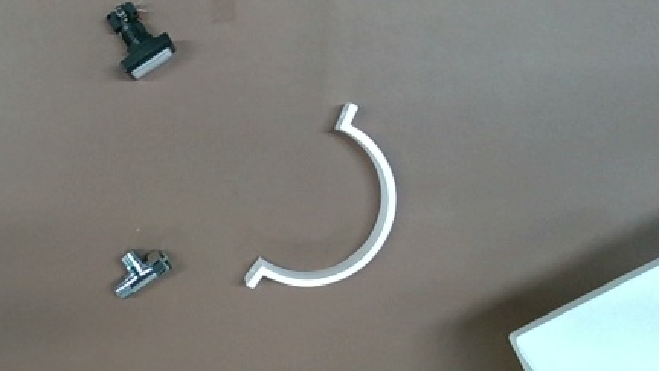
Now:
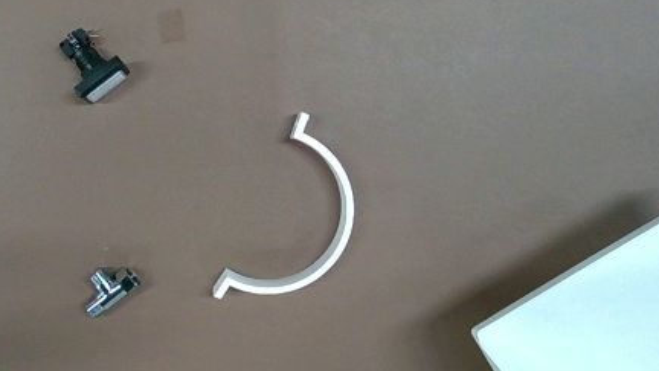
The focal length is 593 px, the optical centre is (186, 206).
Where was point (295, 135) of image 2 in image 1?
[341, 126]
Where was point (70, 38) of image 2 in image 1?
[118, 11]
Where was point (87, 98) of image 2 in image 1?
[132, 74]
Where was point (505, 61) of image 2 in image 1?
[559, 65]
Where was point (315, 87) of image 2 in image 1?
[364, 79]
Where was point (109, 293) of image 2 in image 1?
[139, 275]
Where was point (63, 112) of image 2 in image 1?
[105, 86]
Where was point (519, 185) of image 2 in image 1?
[563, 192]
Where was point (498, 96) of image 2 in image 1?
[549, 100]
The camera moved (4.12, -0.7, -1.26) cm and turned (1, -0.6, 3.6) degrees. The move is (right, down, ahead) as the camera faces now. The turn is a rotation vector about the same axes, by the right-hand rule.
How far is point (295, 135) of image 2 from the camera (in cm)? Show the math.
Match in image 1: (341, 126)
Lens distortion: small
Corrected for the turn = (341, 126) rotated by (-1, 0.6, -3.6) degrees = (342, 127)
Shift in x = 342 - 295 = 47 px
Pixels from centre = 342 - 186 = 156 px
Depth = (focal length * move right - pixels from centre * move ahead) / shift = (593 * 4.12 - 156 * (-1.26)) / 47 = (2443.16 - (-196.56)) / 47 = 2639.72 / 47 = 56.2 cm
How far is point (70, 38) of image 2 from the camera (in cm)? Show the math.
Match in image 1: (118, 11)
Lens distortion: small
Corrected for the turn = (118, 11) rotated by (-1, 0.6, -3.6) degrees = (113, 27)
Shift in x = 113 - 70 = 43 px
Pixels from centre = 113 - 186 = -73 px
Depth = (focal length * move right - pixels from centre * move ahead) / shift = (593 * 4.12 - (-73) * (-1.26)) / 43 = (2443.16 - 91.98) / 43 = 2351.18 / 43 = 54.7 cm
